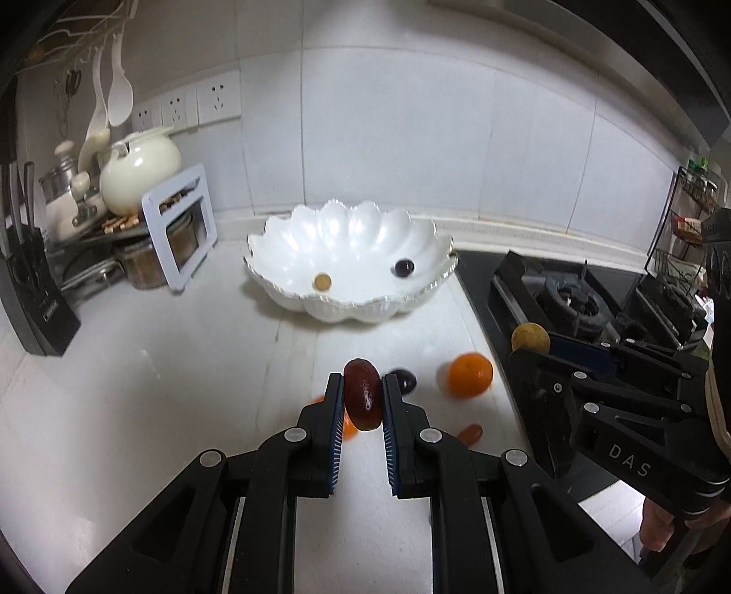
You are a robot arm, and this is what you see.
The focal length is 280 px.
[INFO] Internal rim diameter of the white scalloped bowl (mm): 269
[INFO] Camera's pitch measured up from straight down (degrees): 52
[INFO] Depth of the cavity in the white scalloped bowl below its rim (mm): 62
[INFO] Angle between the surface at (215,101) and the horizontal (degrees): 90
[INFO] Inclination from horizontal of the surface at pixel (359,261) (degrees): 3
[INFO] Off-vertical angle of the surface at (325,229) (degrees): 44
